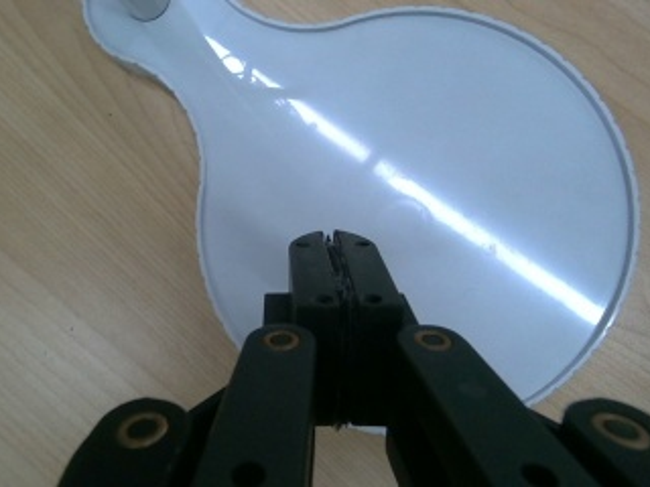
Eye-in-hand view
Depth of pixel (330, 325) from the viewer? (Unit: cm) 8.2 centimetres
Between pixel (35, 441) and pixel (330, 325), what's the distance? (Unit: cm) 20.1 centimetres
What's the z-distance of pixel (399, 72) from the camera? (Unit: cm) 18.0 centimetres
